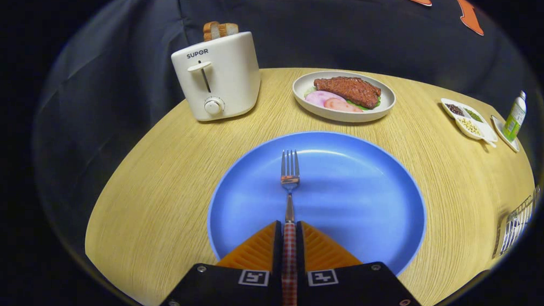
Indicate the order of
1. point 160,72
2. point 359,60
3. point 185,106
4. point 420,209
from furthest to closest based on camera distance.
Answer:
point 160,72
point 359,60
point 185,106
point 420,209

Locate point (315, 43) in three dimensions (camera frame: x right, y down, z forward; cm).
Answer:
(13.8, -43.1, 48.5)

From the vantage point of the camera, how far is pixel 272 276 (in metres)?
0.065

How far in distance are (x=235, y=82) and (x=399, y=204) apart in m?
0.287

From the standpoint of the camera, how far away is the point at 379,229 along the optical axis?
127mm

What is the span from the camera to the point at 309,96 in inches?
12.03

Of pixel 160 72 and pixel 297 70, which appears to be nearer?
pixel 297 70

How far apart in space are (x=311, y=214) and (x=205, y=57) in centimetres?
27.0

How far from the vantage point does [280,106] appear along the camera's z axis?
32.3 cm

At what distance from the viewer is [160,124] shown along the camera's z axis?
13.87 inches

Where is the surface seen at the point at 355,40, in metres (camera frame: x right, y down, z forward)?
(0.259, -0.424, 0.416)

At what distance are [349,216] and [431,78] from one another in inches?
25.97

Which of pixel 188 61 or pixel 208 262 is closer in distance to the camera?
pixel 208 262

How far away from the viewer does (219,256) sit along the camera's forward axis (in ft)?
0.366

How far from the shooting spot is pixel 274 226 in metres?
0.128

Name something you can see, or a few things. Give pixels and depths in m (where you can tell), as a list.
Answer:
- metal fork (289, 178): 0.187 m
- wire cutlery holder (517, 222)
- blue plate (361, 193): 0.160 m
- white toaster (218, 78): 0.242 m
- green bottle (515, 116)

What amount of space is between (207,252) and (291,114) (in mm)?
266

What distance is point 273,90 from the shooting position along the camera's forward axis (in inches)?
15.15
